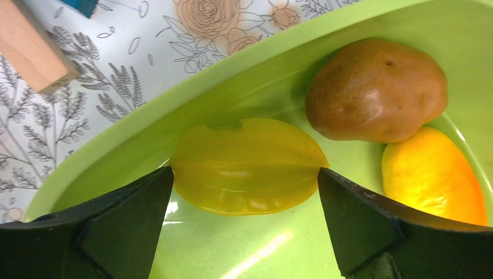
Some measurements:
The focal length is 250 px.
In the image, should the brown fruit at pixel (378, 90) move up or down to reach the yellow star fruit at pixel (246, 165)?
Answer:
down
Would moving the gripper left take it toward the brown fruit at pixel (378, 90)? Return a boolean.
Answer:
false
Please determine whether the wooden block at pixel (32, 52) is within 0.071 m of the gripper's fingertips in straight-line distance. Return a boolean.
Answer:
false
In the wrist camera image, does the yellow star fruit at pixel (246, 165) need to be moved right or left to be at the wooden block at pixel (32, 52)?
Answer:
left
